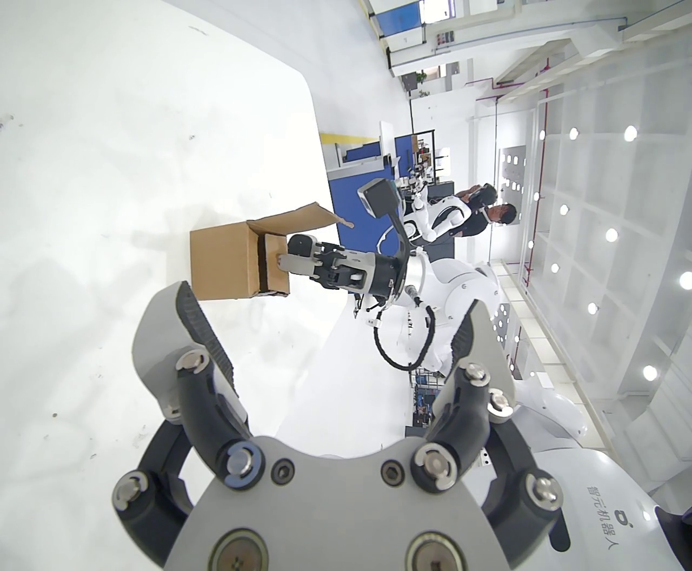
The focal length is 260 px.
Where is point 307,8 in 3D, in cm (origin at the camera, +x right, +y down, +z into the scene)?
(-27.1, -258.5, 218.1)

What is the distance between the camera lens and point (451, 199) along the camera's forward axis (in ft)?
7.52

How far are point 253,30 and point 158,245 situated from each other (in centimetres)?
204.5

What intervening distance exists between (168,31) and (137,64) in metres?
0.07

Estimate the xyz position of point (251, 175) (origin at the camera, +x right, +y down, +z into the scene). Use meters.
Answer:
(-0.133, -0.183, 0.399)

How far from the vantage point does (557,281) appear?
5.68 metres

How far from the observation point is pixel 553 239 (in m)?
5.63

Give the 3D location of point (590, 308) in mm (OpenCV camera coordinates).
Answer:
(4814, 303, 4635)

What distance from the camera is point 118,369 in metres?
0.22

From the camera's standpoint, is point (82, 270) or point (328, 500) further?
point (82, 270)

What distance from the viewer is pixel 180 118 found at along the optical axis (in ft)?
0.92

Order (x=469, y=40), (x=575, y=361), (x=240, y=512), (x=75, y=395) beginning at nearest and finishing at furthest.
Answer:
1. (x=240, y=512)
2. (x=75, y=395)
3. (x=469, y=40)
4. (x=575, y=361)

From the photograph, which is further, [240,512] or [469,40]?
[469,40]

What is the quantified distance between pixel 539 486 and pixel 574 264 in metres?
6.80

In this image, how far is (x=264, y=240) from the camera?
0.30m

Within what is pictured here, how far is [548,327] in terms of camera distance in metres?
5.79

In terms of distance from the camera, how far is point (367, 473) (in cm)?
5.8

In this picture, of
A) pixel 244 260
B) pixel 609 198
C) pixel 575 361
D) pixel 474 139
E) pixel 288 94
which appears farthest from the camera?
pixel 474 139

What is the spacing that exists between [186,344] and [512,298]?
790.6 centimetres

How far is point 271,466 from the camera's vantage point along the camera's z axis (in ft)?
0.19

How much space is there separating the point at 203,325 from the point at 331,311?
23.74 inches

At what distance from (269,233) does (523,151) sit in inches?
306.92

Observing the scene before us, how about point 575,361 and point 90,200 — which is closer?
point 90,200
